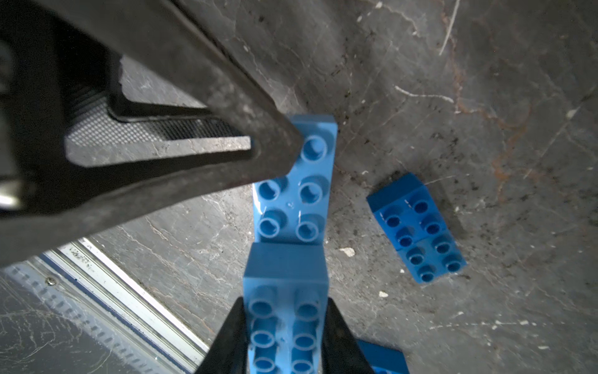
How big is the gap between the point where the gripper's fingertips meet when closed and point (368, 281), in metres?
0.104

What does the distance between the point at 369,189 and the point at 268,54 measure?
99 millimetres

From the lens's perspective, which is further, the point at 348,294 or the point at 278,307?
the point at 348,294

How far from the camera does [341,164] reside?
13.6 centimetres

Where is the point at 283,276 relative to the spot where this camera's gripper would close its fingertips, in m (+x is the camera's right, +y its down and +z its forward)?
(-0.003, -0.020, -0.019)

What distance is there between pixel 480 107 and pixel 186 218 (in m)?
0.205

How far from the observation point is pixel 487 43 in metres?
0.103

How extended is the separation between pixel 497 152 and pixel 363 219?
8.4cm

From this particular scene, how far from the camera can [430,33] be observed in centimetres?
10.4

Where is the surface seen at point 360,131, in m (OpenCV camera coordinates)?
(0.043, -0.032, 0.126)

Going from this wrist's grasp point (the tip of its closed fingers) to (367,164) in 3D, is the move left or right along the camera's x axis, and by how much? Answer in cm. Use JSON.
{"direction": "right", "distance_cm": 5.0}

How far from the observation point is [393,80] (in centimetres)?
11.4

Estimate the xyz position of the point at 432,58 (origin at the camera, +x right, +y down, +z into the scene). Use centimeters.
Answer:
(7.4, -6.2, 10.8)

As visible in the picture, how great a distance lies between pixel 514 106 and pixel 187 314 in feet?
0.997

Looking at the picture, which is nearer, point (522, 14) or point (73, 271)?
point (522, 14)

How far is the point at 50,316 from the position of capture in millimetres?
251

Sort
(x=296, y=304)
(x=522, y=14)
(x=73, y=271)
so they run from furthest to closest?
(x=73, y=271) > (x=522, y=14) > (x=296, y=304)

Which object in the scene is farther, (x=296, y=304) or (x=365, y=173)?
(x=365, y=173)

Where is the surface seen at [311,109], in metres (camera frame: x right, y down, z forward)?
(0.014, -0.043, 0.125)

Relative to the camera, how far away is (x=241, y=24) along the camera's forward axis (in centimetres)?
11.2

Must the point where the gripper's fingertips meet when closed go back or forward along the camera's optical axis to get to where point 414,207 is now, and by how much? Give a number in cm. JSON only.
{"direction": "forward", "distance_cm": 2.6}

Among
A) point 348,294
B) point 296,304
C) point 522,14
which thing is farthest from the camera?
point 348,294

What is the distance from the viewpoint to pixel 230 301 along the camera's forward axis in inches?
8.02

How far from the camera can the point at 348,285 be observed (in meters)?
0.178

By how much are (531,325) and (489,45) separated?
0.689 ft

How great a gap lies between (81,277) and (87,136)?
22.2cm

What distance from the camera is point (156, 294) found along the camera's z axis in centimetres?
21.4
